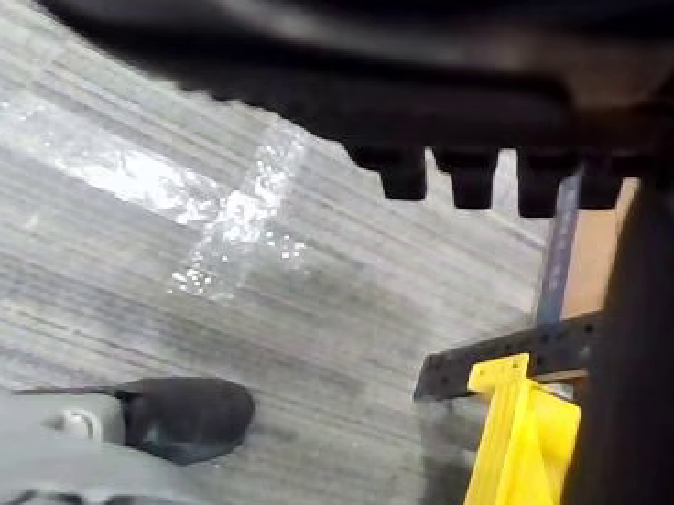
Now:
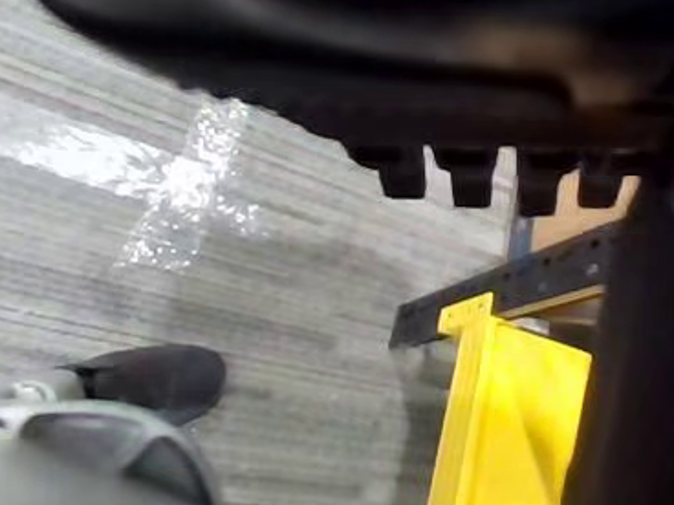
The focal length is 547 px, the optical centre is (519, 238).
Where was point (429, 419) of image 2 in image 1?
[446, 479]
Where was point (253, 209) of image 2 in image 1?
[299, 247]
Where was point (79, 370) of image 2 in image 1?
[118, 394]
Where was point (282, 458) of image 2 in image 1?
[299, 504]
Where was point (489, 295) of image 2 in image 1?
[525, 356]
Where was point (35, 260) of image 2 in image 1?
[89, 280]
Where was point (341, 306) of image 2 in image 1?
[372, 351]
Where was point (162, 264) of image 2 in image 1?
[207, 294]
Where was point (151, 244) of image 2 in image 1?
[200, 273]
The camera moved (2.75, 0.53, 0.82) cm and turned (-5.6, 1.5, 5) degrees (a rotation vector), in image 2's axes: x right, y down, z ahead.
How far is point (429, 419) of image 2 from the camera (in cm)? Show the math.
Same point in image 1: (446, 479)
Lens distortion: small
With the camera's turn undone = (446, 479) rotated by (5.6, -1.5, -5) degrees = (453, 424)
Parallax in x = 453 − 429 = 24 px
Pixels from centre = 453 − 519 = -66 px
Depth = (focal length × move right − pixels from centre × move ahead) / parallax = (547 × 2.75 − (-66) × 0.82) / 24 = (1504.25 − (-54.12)) / 24 = 1558.37 / 24 = 64.9 cm
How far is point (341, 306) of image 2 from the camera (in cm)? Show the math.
Same point in image 1: (372, 351)
Lens distortion: small
With the camera's turn undone = (372, 351) rotated by (5.6, -1.5, -5) degrees = (367, 310)
Parallax in x = 367 − 341 = 26 px
Pixels from centre = 367 − 519 = -152 px
Depth = (focal length × move right − pixels from centre × move ahead) / parallax = (547 × 2.75 − (-152) × 0.82) / 26 = (1504.25 − (-124.64)) / 26 = 1628.89 / 26 = 62.6 cm
